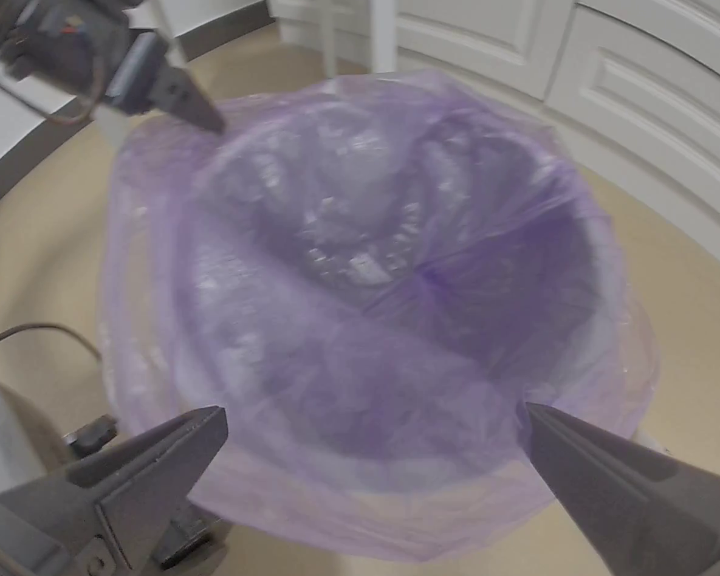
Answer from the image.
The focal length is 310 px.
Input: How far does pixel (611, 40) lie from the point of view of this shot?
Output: 28.0 cm
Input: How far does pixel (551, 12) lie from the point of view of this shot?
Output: 31.0 cm
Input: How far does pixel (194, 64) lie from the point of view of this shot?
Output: 76.1 cm
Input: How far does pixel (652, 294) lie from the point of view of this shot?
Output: 35.9 cm
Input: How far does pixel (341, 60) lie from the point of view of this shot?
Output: 68.3 cm
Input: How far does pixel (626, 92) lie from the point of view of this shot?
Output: 32.0 cm
